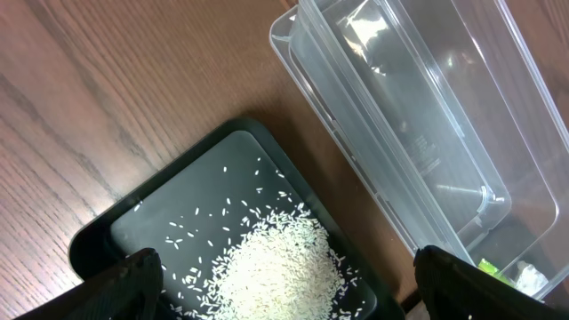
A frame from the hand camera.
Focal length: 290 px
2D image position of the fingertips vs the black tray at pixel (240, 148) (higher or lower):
Lower.
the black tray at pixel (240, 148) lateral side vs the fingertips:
Left.
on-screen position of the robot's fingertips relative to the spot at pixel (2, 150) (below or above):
Below.
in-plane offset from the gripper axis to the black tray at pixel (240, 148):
Left 0.045 m and down 0.042 m.
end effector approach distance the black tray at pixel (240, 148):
0.190 m.
